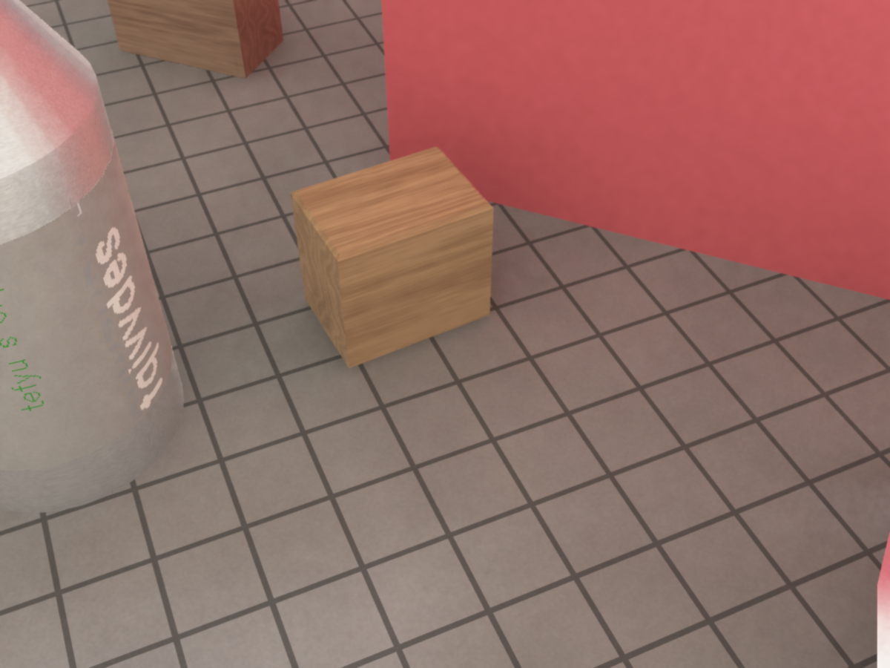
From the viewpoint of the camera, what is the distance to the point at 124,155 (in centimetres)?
31.4

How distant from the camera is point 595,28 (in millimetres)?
248

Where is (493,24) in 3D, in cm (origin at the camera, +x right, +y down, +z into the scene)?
(1.2, -7.7, 25.8)

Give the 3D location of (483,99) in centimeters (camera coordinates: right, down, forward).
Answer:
(1.0, -6.2, 27.4)

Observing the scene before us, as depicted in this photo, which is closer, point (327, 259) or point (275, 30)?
point (327, 259)

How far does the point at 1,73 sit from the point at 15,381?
58mm

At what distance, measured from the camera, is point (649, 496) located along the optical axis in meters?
0.224

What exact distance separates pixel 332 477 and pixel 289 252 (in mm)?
78

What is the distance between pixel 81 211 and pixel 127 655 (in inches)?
3.34

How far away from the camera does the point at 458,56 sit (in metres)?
0.268

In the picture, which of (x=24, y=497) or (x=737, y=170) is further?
(x=737, y=170)

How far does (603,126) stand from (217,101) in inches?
5.32

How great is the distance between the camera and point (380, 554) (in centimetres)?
21.5

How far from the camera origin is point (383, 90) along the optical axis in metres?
0.338

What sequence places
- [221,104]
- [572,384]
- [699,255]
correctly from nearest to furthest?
[572,384] < [699,255] < [221,104]

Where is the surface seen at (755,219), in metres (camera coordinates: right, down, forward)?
(0.080, -0.030, 0.267)

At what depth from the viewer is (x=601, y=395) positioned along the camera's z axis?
0.245 m

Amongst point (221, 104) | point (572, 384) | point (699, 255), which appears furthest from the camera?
point (221, 104)

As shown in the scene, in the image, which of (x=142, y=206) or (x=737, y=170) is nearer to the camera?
(x=737, y=170)

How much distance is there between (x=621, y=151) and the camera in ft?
0.880

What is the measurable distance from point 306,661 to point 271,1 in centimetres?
23.0

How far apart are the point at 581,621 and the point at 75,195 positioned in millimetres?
124

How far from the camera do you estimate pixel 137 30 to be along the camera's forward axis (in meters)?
0.347
